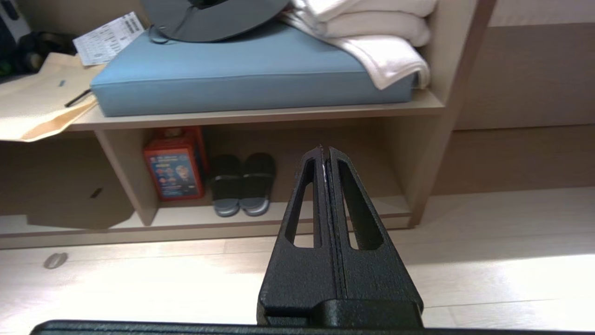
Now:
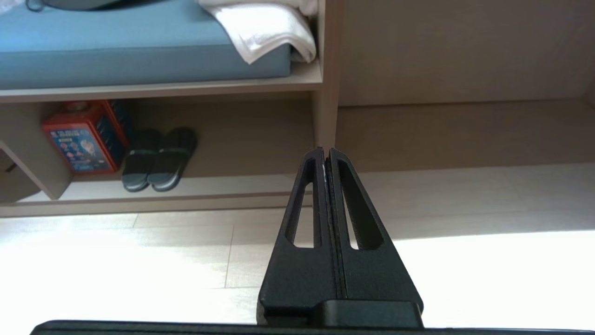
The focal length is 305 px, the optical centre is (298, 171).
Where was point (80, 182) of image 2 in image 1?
[167, 208]
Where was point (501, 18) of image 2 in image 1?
[562, 50]
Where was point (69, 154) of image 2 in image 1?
[161, 180]
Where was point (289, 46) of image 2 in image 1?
[416, 74]
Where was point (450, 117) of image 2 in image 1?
[510, 142]
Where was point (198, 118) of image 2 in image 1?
[271, 145]
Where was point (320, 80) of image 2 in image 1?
[441, 105]
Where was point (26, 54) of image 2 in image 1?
[168, 81]
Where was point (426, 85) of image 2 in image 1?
[485, 113]
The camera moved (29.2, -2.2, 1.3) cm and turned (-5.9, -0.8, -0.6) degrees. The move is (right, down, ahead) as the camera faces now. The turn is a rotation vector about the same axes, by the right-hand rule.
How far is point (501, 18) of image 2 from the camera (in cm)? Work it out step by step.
Same point in image 1: (562, 50)
Lens distortion: small
With the camera's turn undone = (562, 50) rotated by (5.9, 0.8, 0.6) degrees = (584, 13)
Parallax in x = 584 - 501 = 83 px
Pixels from centre = 584 - 298 = 286 px
Depth = (focal length · move right - pixels from centre · move ahead) / parallax = (305 · 29.2 - 286 · 1.3) / 83 = (8906 - 371.8) / 83 = 8534.2 / 83 = 102.8 cm
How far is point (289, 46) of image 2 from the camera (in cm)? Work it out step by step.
Same point in image 1: (416, 74)
Lens distortion: small
With the camera's turn undone = (416, 74) rotated by (5.9, 0.8, 0.6) degrees = (427, 39)
Parallax in x = 427 - 289 = 138 px
Pixels from centre = 427 - 298 = 129 px
Depth = (focal length · move right - pixels from centre · move ahead) / parallax = (305 · 29.2 - 129 · 1.3) / 138 = (8906 - 167.7) / 138 = 8738.3 / 138 = 63.3 cm
